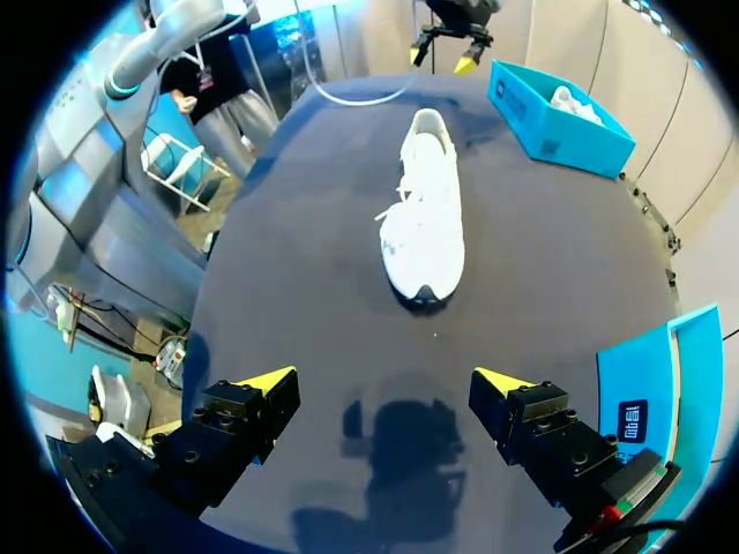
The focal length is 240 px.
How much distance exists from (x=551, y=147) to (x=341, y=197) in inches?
17.73

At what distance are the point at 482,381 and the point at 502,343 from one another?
205 mm

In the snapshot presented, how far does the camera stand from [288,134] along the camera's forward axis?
0.52 m

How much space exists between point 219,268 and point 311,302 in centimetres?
20.6

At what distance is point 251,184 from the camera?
1.466ft

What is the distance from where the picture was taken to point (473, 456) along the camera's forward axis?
0.22 metres

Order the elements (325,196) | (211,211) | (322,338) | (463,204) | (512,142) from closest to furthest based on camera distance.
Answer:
(322,338) < (463,204) < (325,196) < (512,142) < (211,211)

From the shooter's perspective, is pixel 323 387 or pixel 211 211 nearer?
pixel 323 387

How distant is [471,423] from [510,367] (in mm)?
82

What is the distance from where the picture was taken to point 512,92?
398mm

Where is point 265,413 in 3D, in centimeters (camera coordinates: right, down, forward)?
(-4.8, 5.2, 7.8)

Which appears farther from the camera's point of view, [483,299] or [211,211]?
[211,211]

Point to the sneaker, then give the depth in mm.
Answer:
(425, 218), 260 mm

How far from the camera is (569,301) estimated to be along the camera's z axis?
0.918 feet

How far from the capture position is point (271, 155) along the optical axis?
48.6 centimetres

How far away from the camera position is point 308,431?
246 mm

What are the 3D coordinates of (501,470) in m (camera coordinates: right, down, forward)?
(0.138, 0.224, 0.203)

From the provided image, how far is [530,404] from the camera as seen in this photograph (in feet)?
0.20
